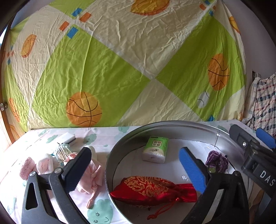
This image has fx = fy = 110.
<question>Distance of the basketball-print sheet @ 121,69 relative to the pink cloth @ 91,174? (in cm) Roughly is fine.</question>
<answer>roughly 29 cm</answer>
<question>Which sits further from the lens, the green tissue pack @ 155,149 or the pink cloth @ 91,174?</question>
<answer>the green tissue pack</answer>
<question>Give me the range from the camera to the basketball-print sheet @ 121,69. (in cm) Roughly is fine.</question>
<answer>roughly 29 cm</answer>
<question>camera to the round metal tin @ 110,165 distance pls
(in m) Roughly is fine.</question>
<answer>roughly 0.16 m</answer>
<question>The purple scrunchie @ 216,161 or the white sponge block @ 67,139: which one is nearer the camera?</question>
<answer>the purple scrunchie</answer>
